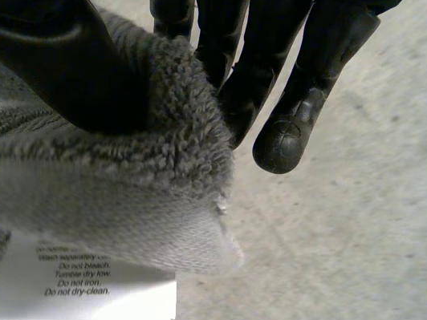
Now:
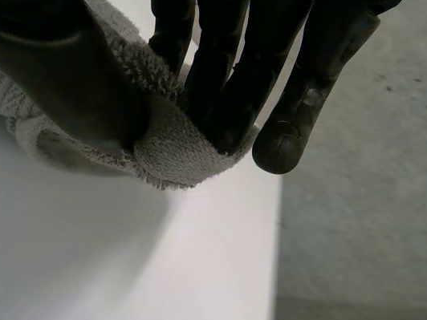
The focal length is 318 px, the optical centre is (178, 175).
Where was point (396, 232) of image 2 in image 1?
out of view
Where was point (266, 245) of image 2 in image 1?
out of view
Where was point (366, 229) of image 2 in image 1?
out of view
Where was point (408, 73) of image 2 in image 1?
out of view
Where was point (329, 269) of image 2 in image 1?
out of view
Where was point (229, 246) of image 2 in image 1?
out of view
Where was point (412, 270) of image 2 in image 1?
out of view
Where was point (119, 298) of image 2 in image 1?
out of view
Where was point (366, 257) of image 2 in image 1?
out of view
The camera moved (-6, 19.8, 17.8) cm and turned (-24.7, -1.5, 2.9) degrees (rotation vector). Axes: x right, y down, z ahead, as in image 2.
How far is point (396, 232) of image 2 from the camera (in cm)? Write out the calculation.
Match in image 1: out of view, so can't triangulate
Depth by eye: about 63.3 cm
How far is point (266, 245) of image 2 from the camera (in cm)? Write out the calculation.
Match in image 1: out of view, so can't triangulate
Depth by eye: about 37.0 cm
